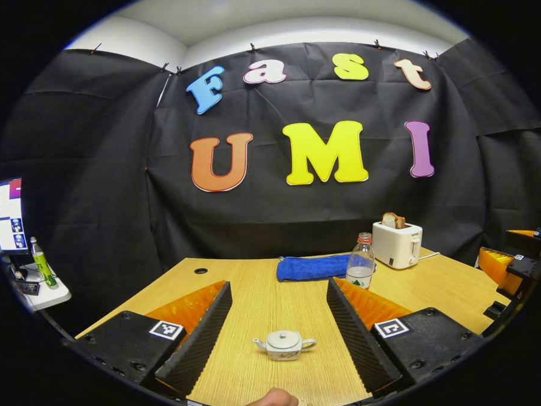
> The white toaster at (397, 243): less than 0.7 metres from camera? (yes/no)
yes
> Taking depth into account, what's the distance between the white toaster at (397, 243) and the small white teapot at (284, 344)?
Roughly 0.487 metres in a straight line.
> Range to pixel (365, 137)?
The camera is 0.694 metres from pixel (365, 137).
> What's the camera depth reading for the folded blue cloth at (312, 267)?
Roughly 0.587 metres from the viewpoint.
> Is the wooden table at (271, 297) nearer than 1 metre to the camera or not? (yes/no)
yes
